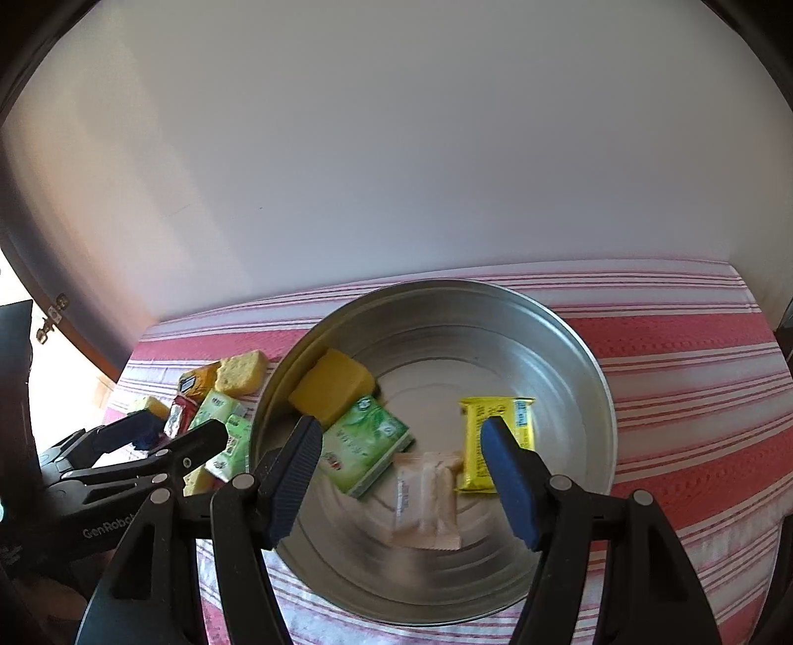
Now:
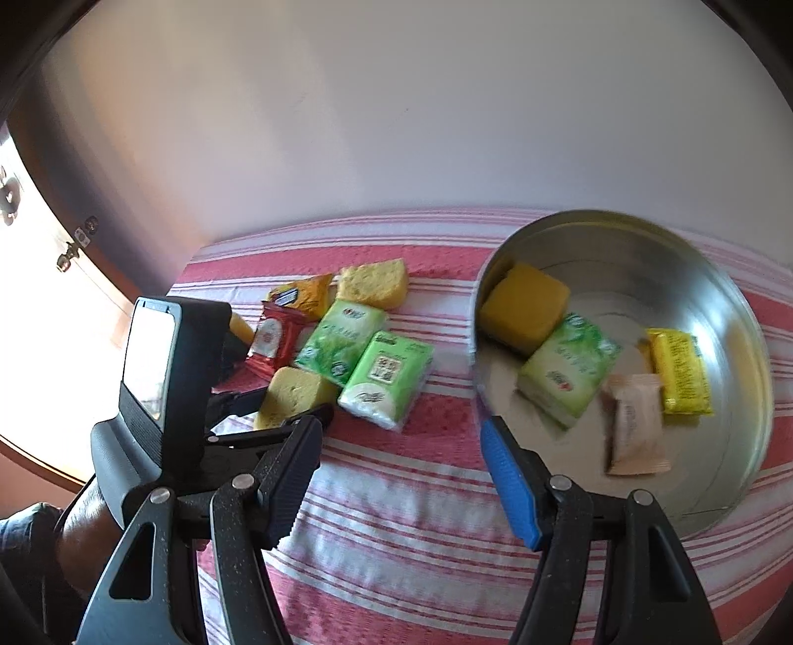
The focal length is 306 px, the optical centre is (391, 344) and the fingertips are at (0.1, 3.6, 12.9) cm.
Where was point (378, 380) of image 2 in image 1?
[225, 453]
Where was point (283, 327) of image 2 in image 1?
[182, 412]
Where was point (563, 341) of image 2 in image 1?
[345, 424]
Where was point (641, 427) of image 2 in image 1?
[413, 506]
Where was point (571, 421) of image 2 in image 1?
[348, 495]
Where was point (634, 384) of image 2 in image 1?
[421, 462]
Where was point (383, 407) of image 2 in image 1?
[225, 472]
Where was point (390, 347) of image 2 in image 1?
[234, 427]
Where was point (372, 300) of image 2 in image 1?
[234, 388]
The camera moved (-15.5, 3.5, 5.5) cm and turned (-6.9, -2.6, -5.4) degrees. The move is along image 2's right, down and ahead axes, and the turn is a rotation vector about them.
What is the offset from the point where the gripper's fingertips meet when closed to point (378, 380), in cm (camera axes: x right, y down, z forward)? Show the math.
In image 1: (225, 453)
Lens distortion: too large to triangulate
Estimated depth: about 22.4 cm
Right of the camera = (x - centre x) * depth / focal length = (378 - 391) * 22.4 / 306 = -1.0 cm
Down from the camera = (y - centre y) * depth / focal length = (380 - 344) * 22.4 / 306 = 2.6 cm
Offset = (right, down, depth) - fingertips = (-1.0, 2.6, 22.4) - (0.1, 3.6, 12.9) = (-1.1, -1.0, 9.5) cm
If I closed now, would that point be between the fingertips? no
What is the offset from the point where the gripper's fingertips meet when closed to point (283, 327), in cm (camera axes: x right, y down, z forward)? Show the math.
In image 1: (182, 412)
Lens distortion: too large to triangulate
Estimated depth: about 27.5 cm
Right of the camera: about -10.2 cm
Down from the camera: about -1.5 cm
Offset = (right, down, depth) - fingertips = (-10.2, -1.5, 27.5) - (0.1, 3.6, 12.9) = (-10.3, -5.1, 14.6) cm
If I closed now, would that point be between the fingertips? no
